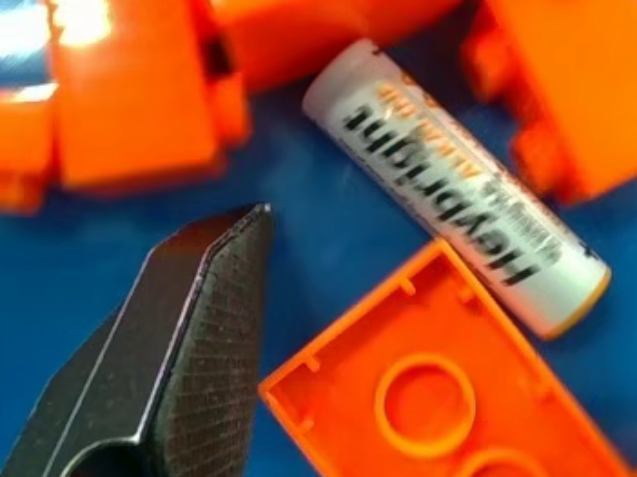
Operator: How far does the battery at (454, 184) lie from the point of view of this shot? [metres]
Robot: 0.108 m
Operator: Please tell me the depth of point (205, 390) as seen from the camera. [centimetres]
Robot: 7.4 cm
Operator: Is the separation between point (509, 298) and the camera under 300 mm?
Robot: yes
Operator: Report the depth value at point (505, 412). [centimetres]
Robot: 10.5 cm
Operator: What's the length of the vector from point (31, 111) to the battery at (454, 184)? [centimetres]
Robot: 6.2 cm
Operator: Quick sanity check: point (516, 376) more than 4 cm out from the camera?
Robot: yes
